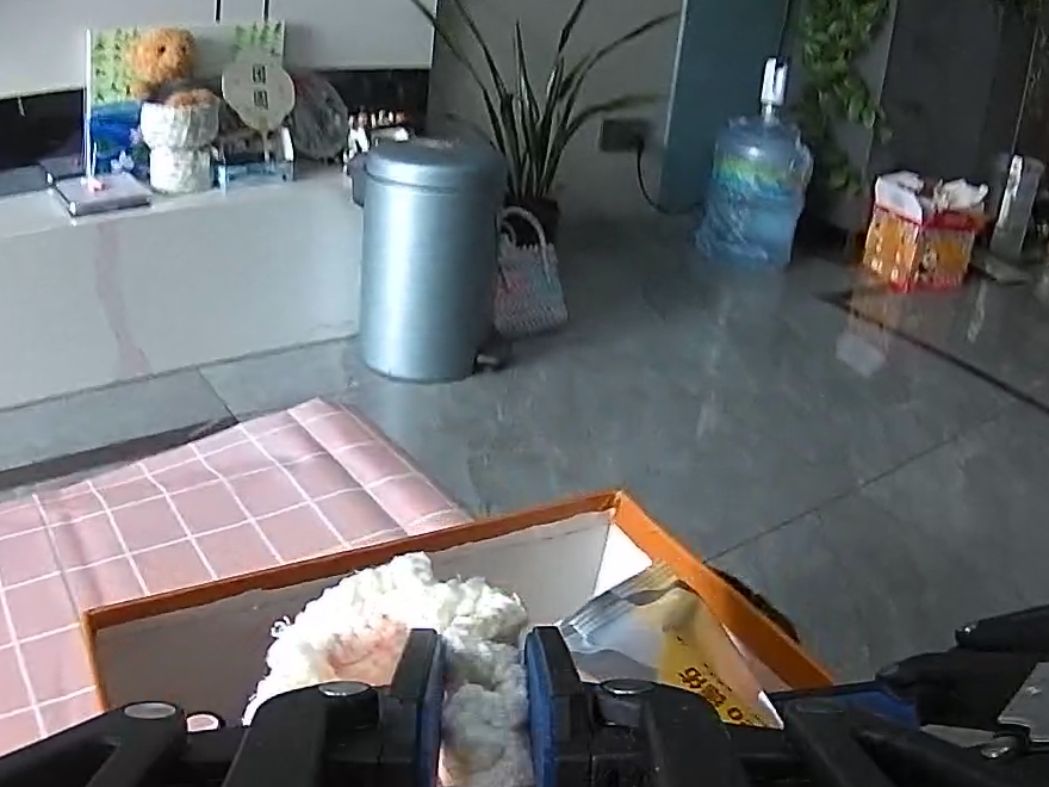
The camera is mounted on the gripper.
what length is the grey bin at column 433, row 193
~0.43 m
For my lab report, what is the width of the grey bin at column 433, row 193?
~0.23 m
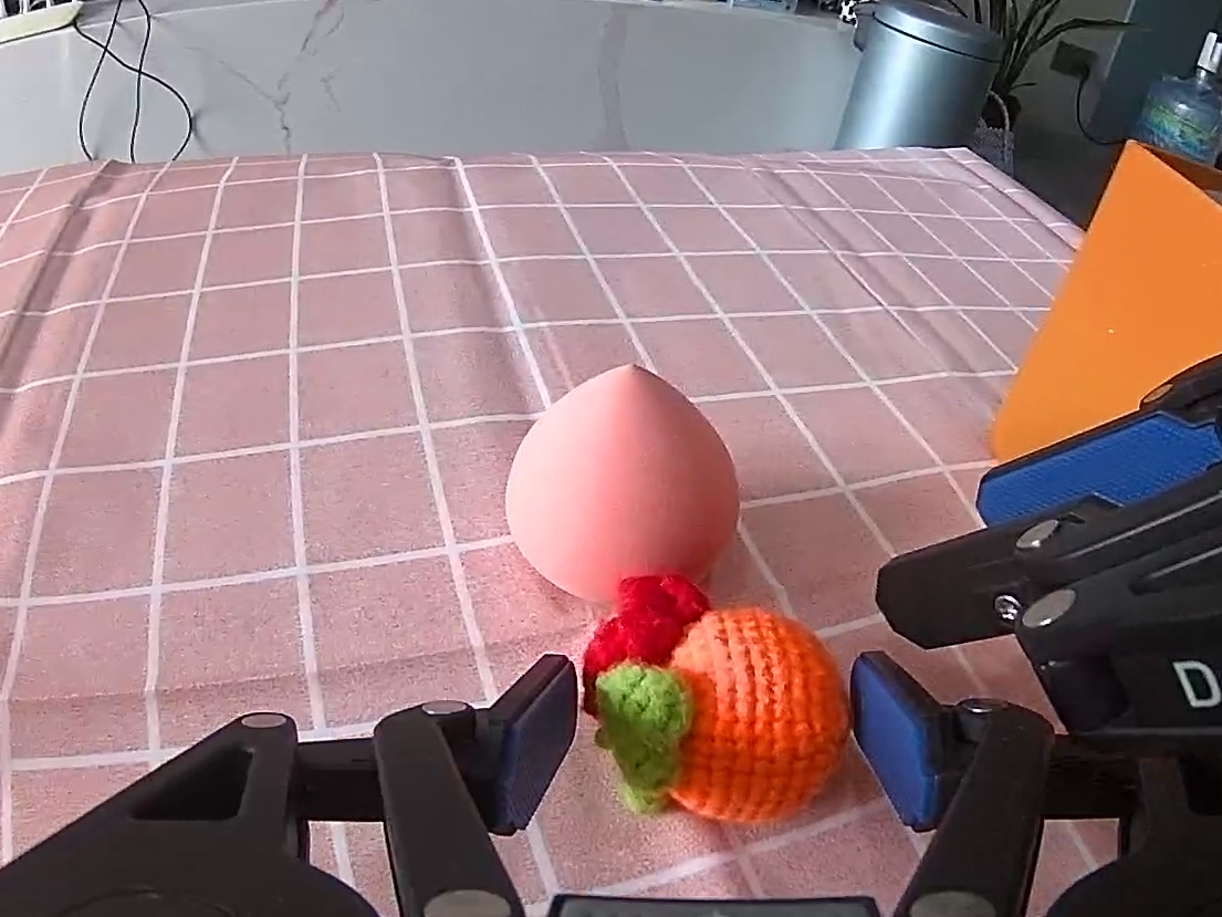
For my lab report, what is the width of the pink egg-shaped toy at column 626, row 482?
~0.05 m
